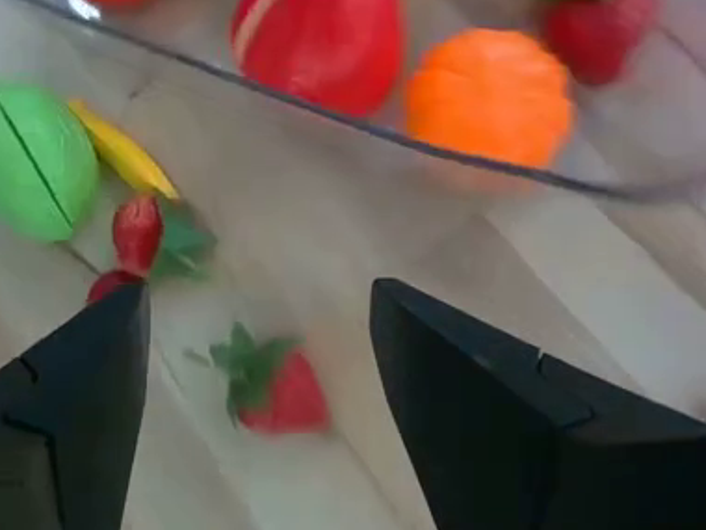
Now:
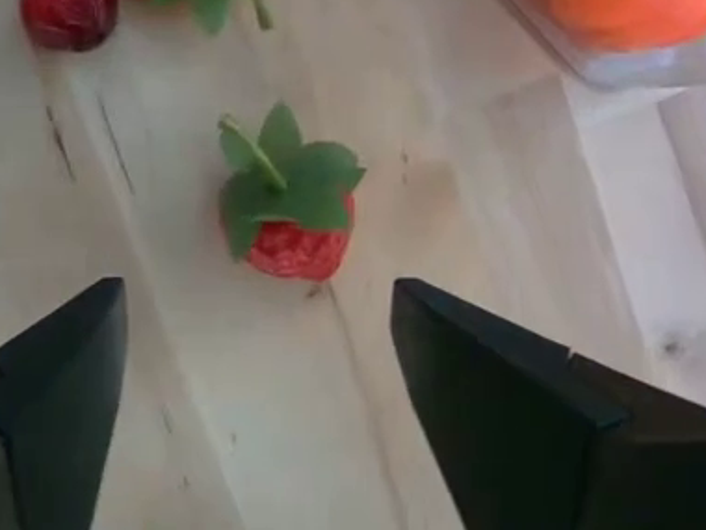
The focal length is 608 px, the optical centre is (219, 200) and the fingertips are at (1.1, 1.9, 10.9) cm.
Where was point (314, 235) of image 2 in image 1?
[275, 407]
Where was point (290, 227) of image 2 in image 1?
[256, 406]
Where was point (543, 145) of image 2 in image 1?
[488, 273]
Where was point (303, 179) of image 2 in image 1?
[258, 372]
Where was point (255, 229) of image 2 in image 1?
[237, 412]
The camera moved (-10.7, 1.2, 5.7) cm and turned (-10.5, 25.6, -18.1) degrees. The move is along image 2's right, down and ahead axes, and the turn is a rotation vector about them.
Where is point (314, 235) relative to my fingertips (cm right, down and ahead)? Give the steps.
Same point in image 1: (275, 407)
Lens distortion: small
With the camera's turn undone = (275, 407) rotated by (10.5, -25.6, 18.1) degrees = (-53, 263)
Parallax in x = -53 - 314 = -367 px
Pixels from centre = -53 - 219 = -272 px
Depth = (focal length * move right - pixels from centre * move ahead) / parallax = (608 * (-10.7) - (-272) * 5.7) / (-367) = (-6505.6 - (-1550.4)) / (-367) = -4955.2 / (-367) = 13.5 cm
Right of the camera = (x - centre x) * depth / focal length = (314 - 219) * 13.5 / 608 = 2.1 cm
Down from the camera = (y - centre y) * depth / focal length = (235 - 200) * 13.5 / 608 = 0.8 cm
Offset = (right, down, depth) - fingertips = (2.1, 0.8, 13.5) - (1.1, 1.9, 10.9) = (1.0, -1.1, 2.6) cm
Between the fingers? no
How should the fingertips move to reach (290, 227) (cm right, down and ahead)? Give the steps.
Same point in image 1: (256, 406)
Lens distortion: small
With the camera's turn undone = (256, 406) rotated by (10.5, -25.6, 18.1) degrees = (-74, 258)
Parallax in x = -74 - 290 = -364 px
Pixels from centre = -74 - 219 = -293 px
Depth = (focal length * move right - pixels from centre * move ahead) / parallax = (608 * (-10.7) - (-293) * 5.7) / (-364) = (-6505.6 - (-1670.1)) / (-364) = -4835.5 / (-364) = 13.3 cm
Right of the camera = (x - centre x) * depth / focal length = (290 - 219) * 13.3 / 608 = 1.6 cm
Down from the camera = (y - centre y) * depth / focal length = (227 - 200) * 13.3 / 608 = 0.6 cm
Offset = (right, down, depth) - fingertips = (1.6, 0.6, 13.3) - (1.1, 1.9, 10.9) = (0.5, -1.3, 2.4) cm
Between the fingers? no
